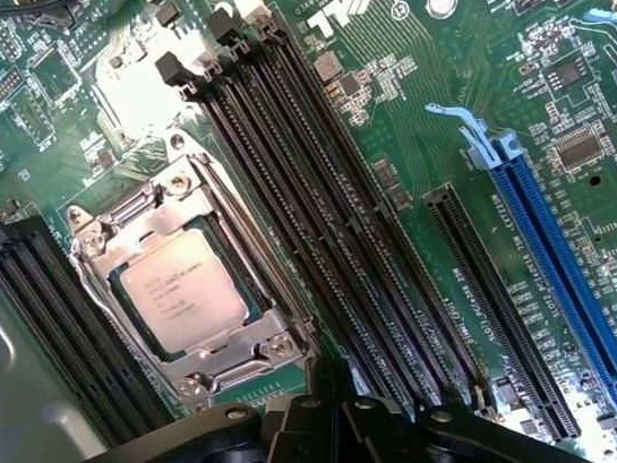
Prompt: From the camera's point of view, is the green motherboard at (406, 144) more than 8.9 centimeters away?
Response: yes

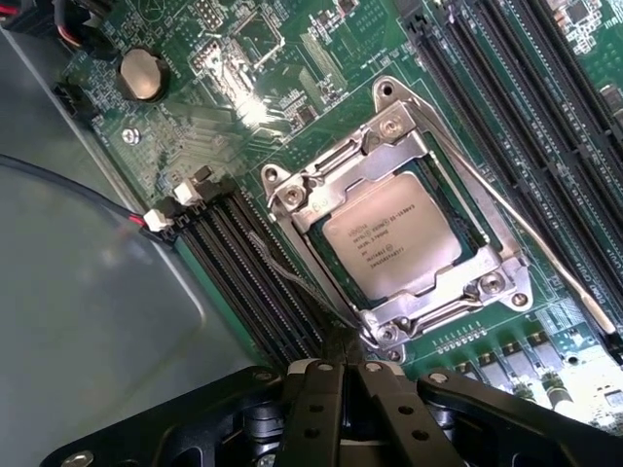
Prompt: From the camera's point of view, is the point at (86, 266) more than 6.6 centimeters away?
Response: yes

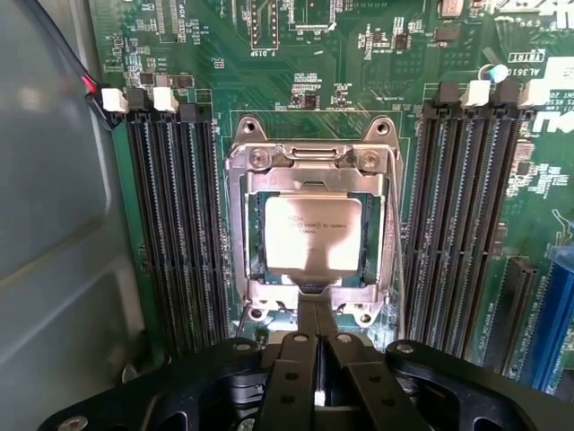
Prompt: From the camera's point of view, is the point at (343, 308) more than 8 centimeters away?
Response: yes

